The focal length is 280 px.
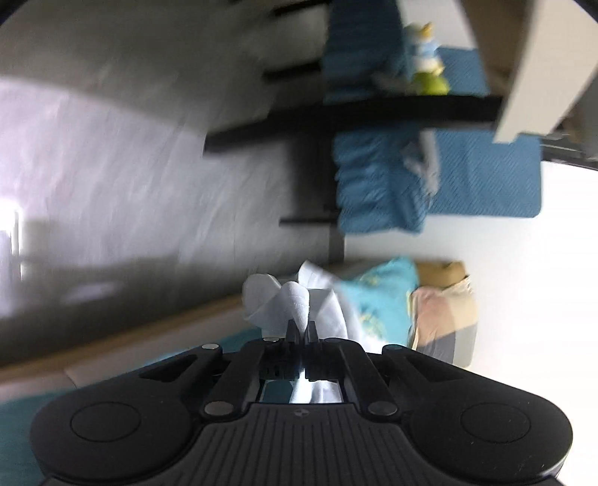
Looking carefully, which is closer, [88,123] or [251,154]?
[88,123]

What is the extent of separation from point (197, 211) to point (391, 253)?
799 mm

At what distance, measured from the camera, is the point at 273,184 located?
32.21 inches

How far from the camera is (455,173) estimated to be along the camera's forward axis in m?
0.885

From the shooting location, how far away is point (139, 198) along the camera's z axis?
17.41 inches

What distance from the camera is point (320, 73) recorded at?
66.9 centimetres

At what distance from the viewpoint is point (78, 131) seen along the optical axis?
30.6 centimetres

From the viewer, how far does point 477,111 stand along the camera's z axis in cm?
31.0

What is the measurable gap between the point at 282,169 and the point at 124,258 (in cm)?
57.5

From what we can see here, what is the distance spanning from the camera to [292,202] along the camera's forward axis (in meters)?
0.919

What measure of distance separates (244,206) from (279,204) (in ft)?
0.537

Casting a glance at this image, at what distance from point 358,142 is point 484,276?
2.427 ft

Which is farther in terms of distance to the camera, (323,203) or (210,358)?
(323,203)

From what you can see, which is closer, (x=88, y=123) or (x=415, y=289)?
(x=88, y=123)

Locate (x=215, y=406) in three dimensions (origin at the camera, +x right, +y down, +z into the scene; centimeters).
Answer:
(-2.2, 3.6, 6.1)

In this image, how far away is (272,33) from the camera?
705 millimetres

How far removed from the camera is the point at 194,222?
571 mm

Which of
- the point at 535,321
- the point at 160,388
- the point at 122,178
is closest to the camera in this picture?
the point at 160,388

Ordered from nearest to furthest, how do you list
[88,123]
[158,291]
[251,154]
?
[88,123]
[158,291]
[251,154]

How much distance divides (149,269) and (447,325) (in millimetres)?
828

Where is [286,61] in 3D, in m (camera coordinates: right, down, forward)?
(-0.053, -0.700, 0.801)

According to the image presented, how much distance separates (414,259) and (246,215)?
0.697 meters

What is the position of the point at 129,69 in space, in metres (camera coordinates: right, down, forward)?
(-0.326, -0.359, 0.355)
